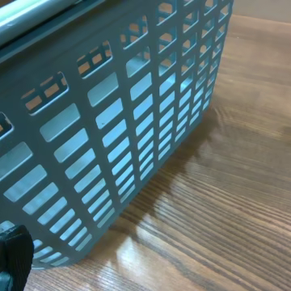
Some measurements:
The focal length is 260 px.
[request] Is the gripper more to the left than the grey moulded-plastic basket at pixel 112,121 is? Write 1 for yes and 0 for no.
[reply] 0
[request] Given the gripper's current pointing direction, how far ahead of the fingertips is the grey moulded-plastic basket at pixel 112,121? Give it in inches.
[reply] For the fingertips to be even with the grey moulded-plastic basket at pixel 112,121, the arm must advance 4.4 in.
